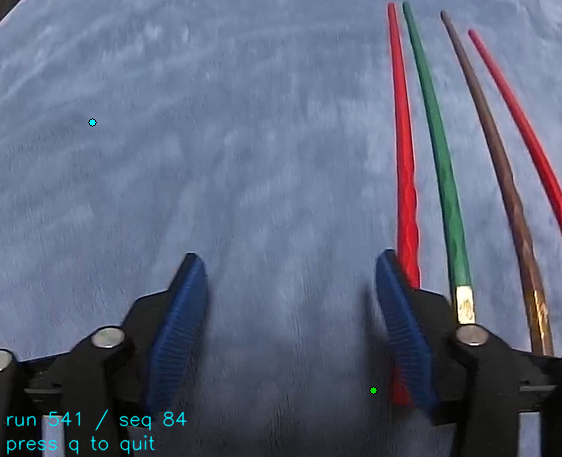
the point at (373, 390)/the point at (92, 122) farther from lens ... point at (92, 122)
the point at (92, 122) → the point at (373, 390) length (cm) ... 17.8
